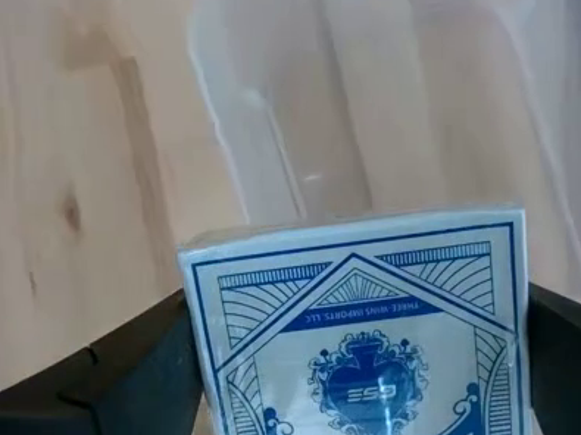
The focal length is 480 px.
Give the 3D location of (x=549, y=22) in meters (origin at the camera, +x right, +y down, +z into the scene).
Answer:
(0.124, -0.093, 0.222)

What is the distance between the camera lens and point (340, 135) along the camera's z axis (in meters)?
0.234

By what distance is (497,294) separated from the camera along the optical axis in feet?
0.290

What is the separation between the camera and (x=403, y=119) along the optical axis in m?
0.230

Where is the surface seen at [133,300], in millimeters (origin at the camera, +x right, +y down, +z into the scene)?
(-79, 42, 248)

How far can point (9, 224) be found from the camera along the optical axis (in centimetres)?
25.4

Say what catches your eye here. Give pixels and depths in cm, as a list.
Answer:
- blue card pack (361,363): 9.3 cm

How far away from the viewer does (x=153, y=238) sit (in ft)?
0.807

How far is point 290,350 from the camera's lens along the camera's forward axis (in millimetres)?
93

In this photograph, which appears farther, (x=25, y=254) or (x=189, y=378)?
(x=25, y=254)

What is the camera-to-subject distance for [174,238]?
245 mm

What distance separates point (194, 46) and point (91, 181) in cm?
8.5

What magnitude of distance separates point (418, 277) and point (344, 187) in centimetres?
14.8

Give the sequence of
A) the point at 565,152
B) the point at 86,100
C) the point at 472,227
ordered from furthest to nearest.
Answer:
the point at 86,100, the point at 565,152, the point at 472,227

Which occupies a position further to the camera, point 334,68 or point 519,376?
point 334,68

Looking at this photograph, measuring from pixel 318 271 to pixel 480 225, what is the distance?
3.1 cm

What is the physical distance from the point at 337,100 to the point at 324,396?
168 millimetres

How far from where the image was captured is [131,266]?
0.248 meters
